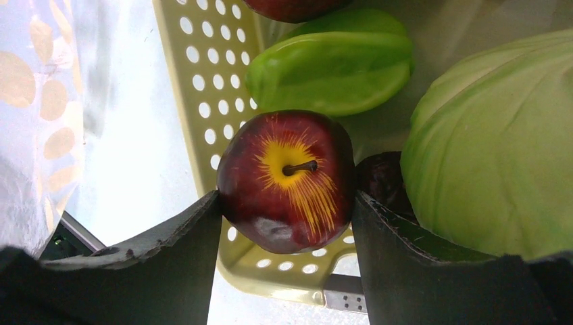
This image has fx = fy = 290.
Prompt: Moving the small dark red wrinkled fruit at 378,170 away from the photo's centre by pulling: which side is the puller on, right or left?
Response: right

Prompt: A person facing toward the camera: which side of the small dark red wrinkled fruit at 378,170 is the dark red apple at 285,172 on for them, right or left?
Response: right

